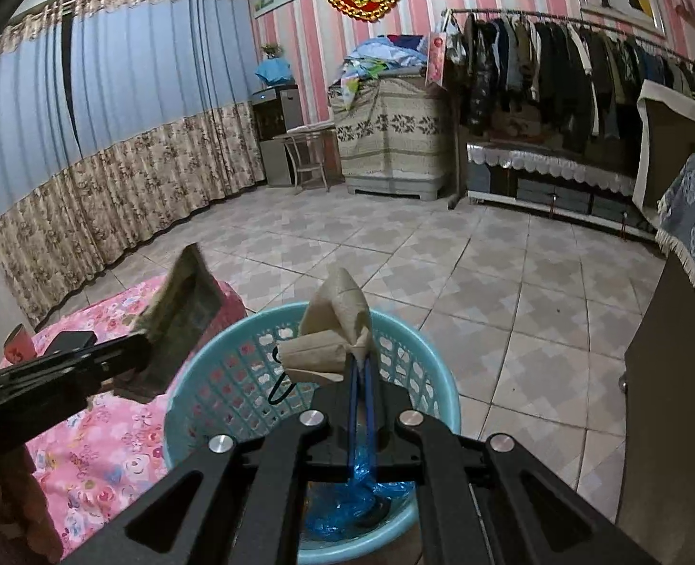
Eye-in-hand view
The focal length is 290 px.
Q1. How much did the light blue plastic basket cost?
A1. I can't tell from the photo.

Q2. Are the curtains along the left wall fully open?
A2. No, they're mostly closed.

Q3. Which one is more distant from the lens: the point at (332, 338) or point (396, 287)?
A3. That would be point (396, 287).

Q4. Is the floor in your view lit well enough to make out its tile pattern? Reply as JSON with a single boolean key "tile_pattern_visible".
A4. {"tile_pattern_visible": true}

